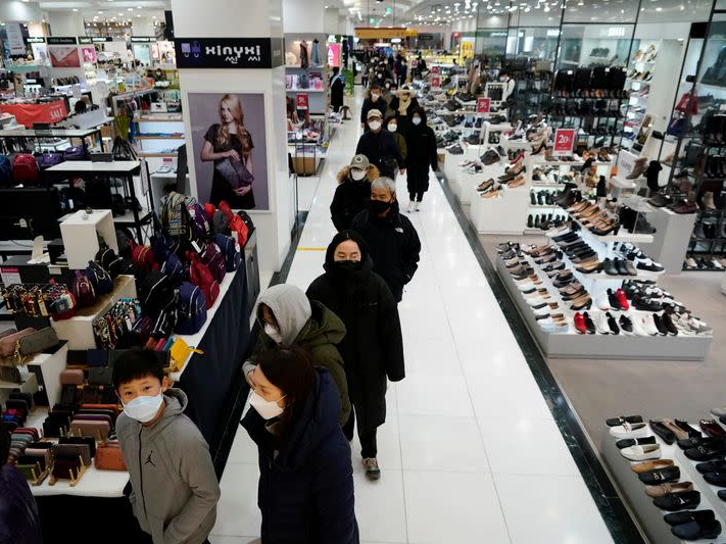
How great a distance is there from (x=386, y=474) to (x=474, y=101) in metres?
14.4

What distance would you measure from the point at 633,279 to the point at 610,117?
280 inches

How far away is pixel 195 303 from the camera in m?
3.64

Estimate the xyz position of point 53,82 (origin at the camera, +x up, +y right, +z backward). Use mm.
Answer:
(6436, -10486, -17733)

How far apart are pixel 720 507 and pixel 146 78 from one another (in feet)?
63.7

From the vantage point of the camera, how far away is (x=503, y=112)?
15222 millimetres

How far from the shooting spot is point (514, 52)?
59.9 ft

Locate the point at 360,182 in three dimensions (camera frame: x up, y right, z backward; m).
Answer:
(0.91, -0.02, -5.40)

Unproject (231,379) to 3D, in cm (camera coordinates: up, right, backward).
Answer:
(-90, -111, -445)

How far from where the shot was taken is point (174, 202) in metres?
4.54

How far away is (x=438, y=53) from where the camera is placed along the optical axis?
40529 millimetres

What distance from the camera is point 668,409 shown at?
4542 millimetres

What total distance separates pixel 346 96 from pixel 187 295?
77.7 feet

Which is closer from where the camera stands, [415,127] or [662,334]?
[662,334]

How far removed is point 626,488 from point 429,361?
192cm

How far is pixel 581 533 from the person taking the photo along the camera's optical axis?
3319mm

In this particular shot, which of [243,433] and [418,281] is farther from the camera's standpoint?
[418,281]

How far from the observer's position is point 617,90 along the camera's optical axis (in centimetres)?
1130

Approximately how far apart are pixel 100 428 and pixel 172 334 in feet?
2.91

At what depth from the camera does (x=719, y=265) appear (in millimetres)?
7438

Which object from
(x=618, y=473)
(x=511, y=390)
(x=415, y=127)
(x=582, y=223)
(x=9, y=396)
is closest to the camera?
(x=9, y=396)

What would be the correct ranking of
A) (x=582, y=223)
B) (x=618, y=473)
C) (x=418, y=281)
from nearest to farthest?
1. (x=618, y=473)
2. (x=582, y=223)
3. (x=418, y=281)
